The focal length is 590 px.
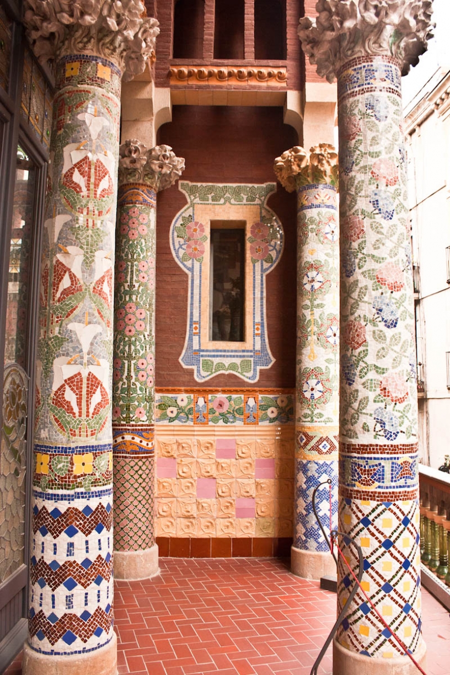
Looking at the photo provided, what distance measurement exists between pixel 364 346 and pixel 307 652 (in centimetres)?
244

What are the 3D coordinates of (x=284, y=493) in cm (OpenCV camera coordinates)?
(75, 196, 737)

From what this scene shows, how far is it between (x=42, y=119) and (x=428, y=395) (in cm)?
1557

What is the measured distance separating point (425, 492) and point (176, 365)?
10.8 ft

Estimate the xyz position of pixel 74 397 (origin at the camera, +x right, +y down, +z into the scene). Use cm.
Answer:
(-101, 41, 396)

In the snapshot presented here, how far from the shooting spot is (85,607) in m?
3.79

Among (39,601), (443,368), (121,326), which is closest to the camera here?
(39,601)

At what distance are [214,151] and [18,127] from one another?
371 centimetres

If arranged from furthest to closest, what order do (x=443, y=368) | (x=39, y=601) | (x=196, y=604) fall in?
(x=443, y=368) → (x=196, y=604) → (x=39, y=601)

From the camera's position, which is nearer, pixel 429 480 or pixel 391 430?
pixel 391 430

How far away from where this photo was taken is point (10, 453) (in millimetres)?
4617

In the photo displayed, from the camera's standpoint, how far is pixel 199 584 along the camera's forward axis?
6.20 meters

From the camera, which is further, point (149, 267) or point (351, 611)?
point (149, 267)

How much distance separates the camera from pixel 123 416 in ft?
22.3

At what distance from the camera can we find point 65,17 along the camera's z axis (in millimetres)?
4066

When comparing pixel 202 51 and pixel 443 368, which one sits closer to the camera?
pixel 202 51

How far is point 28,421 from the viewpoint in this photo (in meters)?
4.97

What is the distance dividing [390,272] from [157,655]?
3.32 m

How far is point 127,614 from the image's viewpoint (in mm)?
5309

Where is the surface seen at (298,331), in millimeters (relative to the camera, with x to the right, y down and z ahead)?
(893, -77, 7117)

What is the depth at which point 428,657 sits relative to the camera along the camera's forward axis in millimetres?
4328

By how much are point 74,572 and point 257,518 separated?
12.7 ft

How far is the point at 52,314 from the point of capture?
4.02 meters
